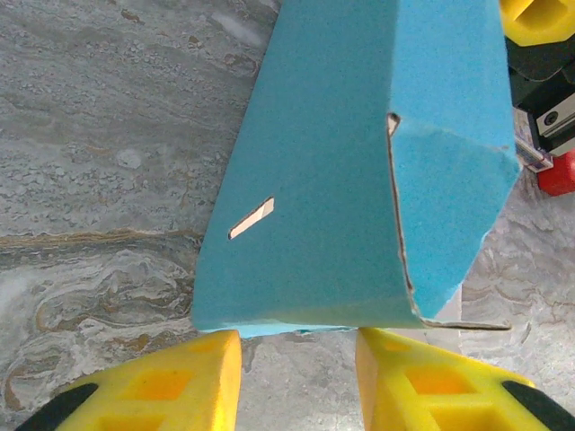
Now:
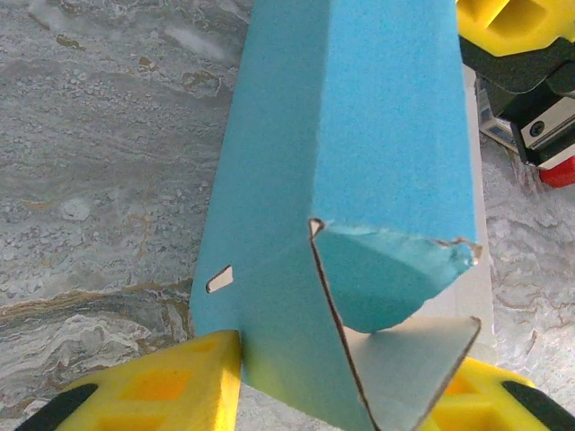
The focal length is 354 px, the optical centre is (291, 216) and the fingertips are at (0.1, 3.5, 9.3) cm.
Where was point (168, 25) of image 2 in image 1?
[215, 11]
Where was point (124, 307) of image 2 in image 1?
[166, 249]
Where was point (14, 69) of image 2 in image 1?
[85, 34]
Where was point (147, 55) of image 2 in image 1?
[196, 34]
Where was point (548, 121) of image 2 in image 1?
[561, 112]
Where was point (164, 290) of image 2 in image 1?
[201, 239]
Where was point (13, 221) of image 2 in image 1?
[77, 161]
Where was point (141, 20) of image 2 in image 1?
[192, 4]
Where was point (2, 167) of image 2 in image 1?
[70, 115]
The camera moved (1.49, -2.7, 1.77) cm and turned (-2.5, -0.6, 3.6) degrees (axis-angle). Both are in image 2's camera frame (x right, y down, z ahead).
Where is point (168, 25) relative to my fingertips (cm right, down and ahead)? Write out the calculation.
Match in image 1: (215, 11)
Lens distortion: small
Without the rotation = (215, 11) rotated by (2.5, 0.6, -3.6) degrees = (203, -4)
Disparity in x = 203 − 168 = 35 px
Pixels from centre = 203 − 291 = -88 px
Depth = (focal length × move right − pixels from centre × move ahead) / disparity = (354 × 1.49 − (-88) × 1.77) / 35 = (527.46 − (-155.76)) / 35 = 683.22 / 35 = 19.5 cm
Right of the camera = (x − centre x) × depth / focal length = (168 − 291) × 19.5 / 354 = -6.8 cm
Down from the camera = (y − centre y) × depth / focal length = (25 − 216) × 19.5 / 354 = -10.5 cm
From the fingertips = (right, down, depth) − fingertips = (-6.8, -10.5, 19.5) − (0.1, 3.5, 9.3) = (-6.9, -14.0, 10.2) cm
Between the fingers? no
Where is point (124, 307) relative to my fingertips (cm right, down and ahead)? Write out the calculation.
Match in image 1: (166, 249)
Lens distortion: small
Without the rotation = (166, 249) rotated by (2.5, 0.6, -3.6) degrees = (172, 241)
Disparity in y = 241 − 307 = -66 px
Pixels from centre = 241 − 216 = 25 px
Depth = (focal length × move down − pixels from centre × move ahead) / disparity = (354 × (-2.7) − 25 × 1.77) / (-66) = (-955.8 − 44.25) / (-66) = -1000.05 / (-66) = 15.2 cm
Right of the camera ≈ -7.3 cm
Down from the camera ≈ 4.0 cm
From the fingertips = (right, down, depth) − fingertips = (-7.3, 4.0, 15.2) − (0.1, 3.5, 9.3) = (-7.4, 0.5, 5.9) cm
Between the fingers? no
